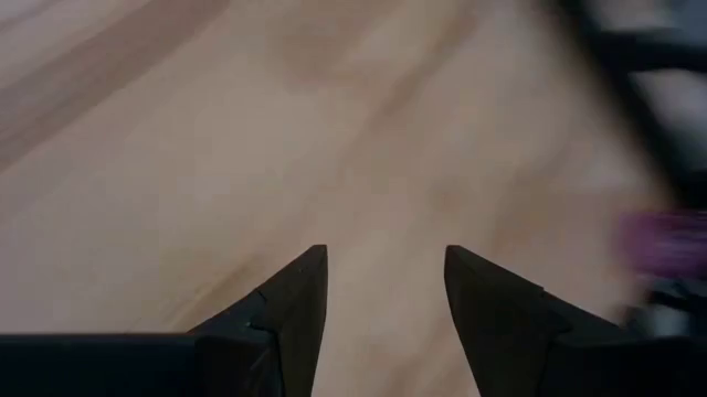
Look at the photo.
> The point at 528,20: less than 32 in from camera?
Yes.
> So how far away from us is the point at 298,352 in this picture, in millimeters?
About 73 mm.
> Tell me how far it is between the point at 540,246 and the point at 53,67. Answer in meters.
About 0.352 m.
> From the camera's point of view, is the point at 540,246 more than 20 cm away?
Yes.
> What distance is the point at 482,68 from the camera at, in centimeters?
About 30.3 cm.
